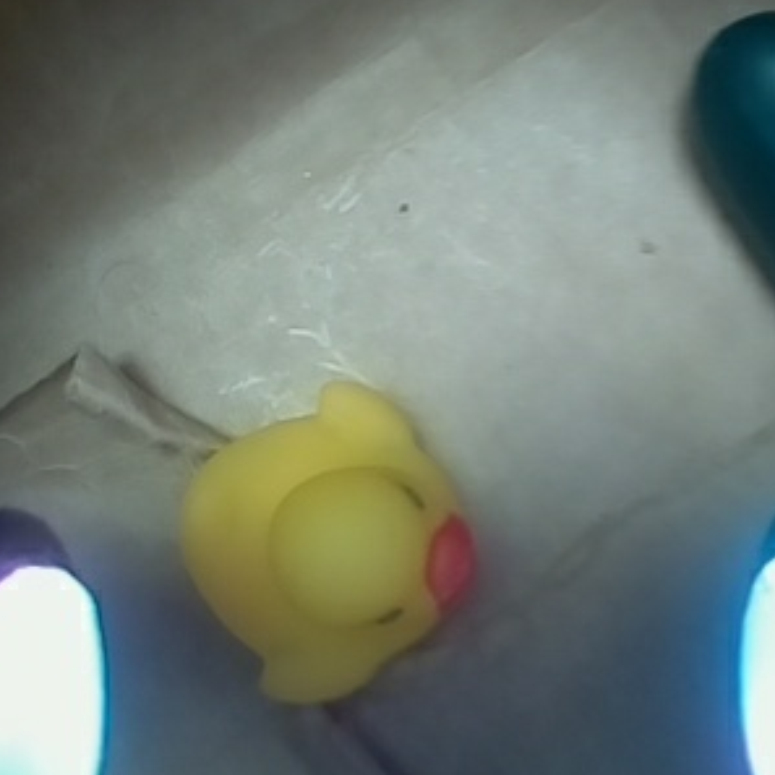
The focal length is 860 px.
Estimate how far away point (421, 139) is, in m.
0.122
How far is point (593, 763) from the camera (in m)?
0.109
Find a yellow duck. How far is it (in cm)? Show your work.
Pixel: (332, 541)
Edge pixels: (258, 431), (398, 654)
Apparent span = sqrt((398 - 258)^2 + (654 - 431)^2) = 263 px
Physical span ≈ 3.3 cm
Distance = focal length * physical span / apparent span = 860 * 3.3 / 263 = 10.8 cm
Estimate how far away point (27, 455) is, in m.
0.121
